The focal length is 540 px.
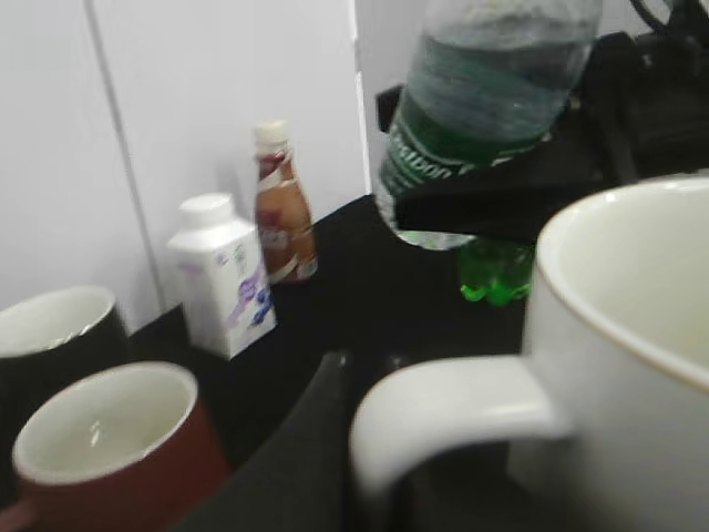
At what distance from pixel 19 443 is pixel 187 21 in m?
0.42

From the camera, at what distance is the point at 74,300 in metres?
0.38

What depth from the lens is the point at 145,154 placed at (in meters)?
0.50

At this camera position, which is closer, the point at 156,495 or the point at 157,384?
the point at 156,495

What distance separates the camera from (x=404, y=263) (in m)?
0.59

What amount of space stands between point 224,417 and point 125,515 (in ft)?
0.50

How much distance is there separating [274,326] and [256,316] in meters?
0.03

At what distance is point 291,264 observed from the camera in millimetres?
549

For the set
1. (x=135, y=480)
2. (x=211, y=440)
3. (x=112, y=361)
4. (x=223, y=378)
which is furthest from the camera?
(x=223, y=378)

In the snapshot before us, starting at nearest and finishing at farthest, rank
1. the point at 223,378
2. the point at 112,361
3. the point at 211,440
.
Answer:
1. the point at 211,440
2. the point at 112,361
3. the point at 223,378

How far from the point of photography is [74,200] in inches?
17.54

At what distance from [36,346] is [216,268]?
130 mm

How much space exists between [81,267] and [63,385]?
0.512 feet

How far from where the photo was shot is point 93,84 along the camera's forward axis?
0.45m

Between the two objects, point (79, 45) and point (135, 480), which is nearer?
point (135, 480)

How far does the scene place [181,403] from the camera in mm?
276

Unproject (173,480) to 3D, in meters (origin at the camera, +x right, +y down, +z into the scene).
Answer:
(-0.080, 0.103, 0.243)

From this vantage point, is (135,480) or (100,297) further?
(100,297)

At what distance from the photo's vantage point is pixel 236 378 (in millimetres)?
418

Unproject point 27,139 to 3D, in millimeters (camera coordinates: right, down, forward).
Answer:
(-244, -81, 409)

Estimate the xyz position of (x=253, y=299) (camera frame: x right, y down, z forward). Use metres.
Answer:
(-0.085, 0.044, 0.456)

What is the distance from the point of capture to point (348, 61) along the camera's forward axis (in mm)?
786

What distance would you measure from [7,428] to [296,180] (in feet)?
1.05
